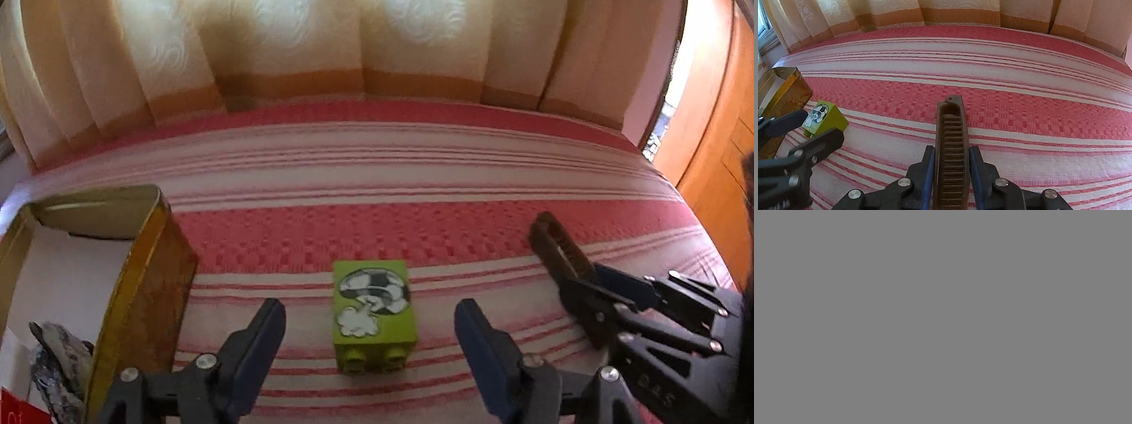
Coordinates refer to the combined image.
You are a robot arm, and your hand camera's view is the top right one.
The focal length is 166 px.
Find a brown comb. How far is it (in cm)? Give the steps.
Location: (952, 154)
Opposite edges: (934, 154), (969, 155)
Apparent size = √((969 - 934)² + (155 - 154)²) = 35 px
True size ≈ 2.4 cm
Depth = focal length · true size / apparent size = 166 · 2.4 / 35 = 11.4 cm
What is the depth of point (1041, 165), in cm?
11.5
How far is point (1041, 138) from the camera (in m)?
0.13
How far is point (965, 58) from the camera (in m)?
0.21
